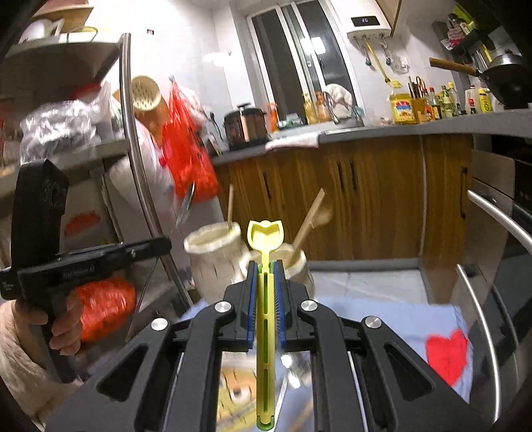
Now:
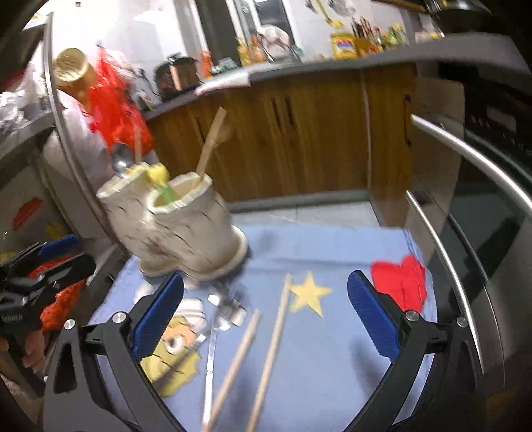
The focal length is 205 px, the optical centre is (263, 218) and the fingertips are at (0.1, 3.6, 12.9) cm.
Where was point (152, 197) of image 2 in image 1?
[245, 261]
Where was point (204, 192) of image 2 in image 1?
[301, 269]
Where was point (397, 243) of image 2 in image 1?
[448, 318]
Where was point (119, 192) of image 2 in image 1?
[213, 252]
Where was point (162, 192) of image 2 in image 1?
[253, 256]
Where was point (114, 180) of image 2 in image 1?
[206, 235]
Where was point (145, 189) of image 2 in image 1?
[237, 251]
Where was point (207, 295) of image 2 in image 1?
[279, 355]
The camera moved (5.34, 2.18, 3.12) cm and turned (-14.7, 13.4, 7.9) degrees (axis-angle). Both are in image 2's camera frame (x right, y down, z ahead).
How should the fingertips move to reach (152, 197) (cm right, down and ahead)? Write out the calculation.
Match in image 1: (245, 261)
Lens distortion: too large to triangulate
Estimated depth ~ 22.2 cm
Right of the camera ~ -13.4 cm
Down from the camera ~ -2.5 cm
From the fingertips = (right, down, depth) - fingertips = (-13.4, -2.5, 22.2) - (0.1, 3.6, 12.9) = (-13.5, -6.1, 9.3) cm
Would the fingertips close on that exact spot? no
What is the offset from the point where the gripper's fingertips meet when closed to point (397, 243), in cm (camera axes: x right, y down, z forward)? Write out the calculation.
Match in image 1: (448, 318)
Lens distortion: too large to triangulate
Estimated depth ~ 22.5 cm
Right of the camera ~ 17.5 cm
Down from the camera ~ 3.3 cm
From the fingertips = (right, down, depth) - fingertips = (17.5, 3.3, 22.5) - (0.1, 3.6, 12.9) = (17.4, -0.3, 9.6) cm
Would the fingertips close on that exact spot? no
